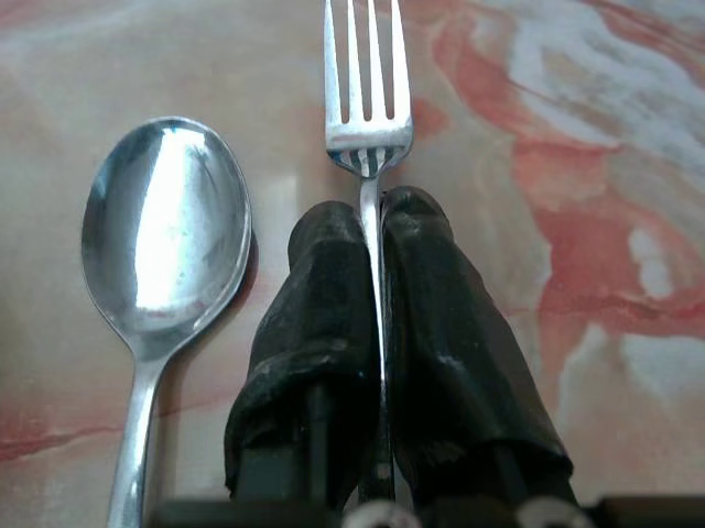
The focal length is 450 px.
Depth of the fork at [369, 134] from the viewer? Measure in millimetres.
117 mm.
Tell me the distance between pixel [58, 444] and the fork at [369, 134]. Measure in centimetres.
9.9 cm.
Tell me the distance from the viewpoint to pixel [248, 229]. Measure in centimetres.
10.9 cm.
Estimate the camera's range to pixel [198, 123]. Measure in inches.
4.9 in.
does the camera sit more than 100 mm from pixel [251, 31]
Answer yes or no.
Yes.
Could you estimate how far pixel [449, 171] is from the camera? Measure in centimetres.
13.8 cm.
